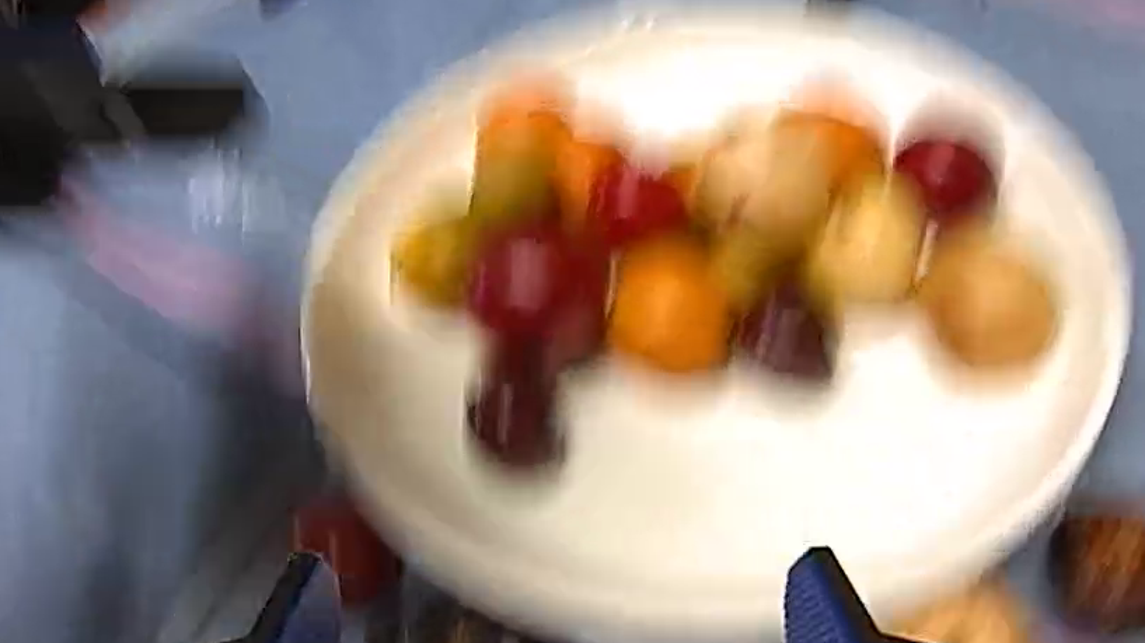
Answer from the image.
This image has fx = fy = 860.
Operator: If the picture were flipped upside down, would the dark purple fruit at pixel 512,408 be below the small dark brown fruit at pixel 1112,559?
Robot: Yes
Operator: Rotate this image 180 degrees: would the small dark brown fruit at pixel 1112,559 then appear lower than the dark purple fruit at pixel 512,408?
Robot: No
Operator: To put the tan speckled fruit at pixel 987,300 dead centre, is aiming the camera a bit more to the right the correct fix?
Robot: Yes
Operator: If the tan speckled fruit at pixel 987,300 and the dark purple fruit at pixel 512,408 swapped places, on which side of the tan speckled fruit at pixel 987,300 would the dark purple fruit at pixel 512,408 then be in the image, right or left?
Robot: Right
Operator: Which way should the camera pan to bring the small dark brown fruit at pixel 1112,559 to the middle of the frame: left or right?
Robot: Right
